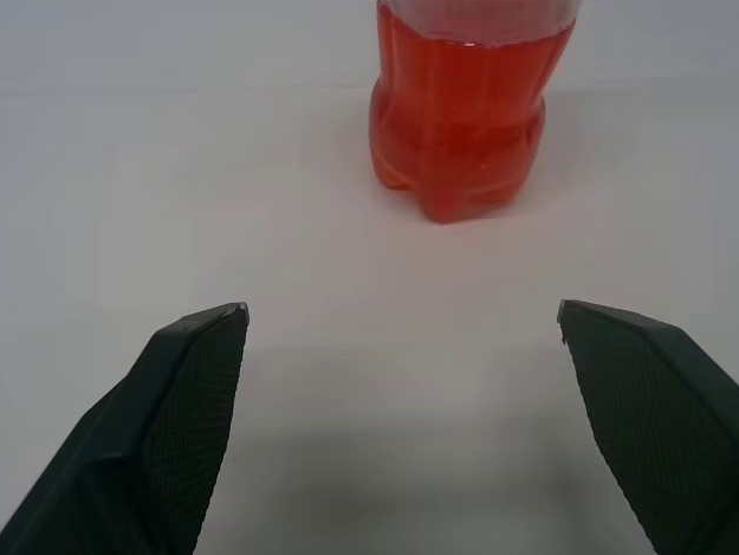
Input: What's the distance from my viewpoint to pixel 655,453? Round it.
Output: 3 inches.
Input: What's the distance from my viewpoint to pixel 641,349? Round it.
Output: 3 inches.
Input: What's the distance from my viewpoint to pixel 506,36? Round it.
Output: 4 inches.
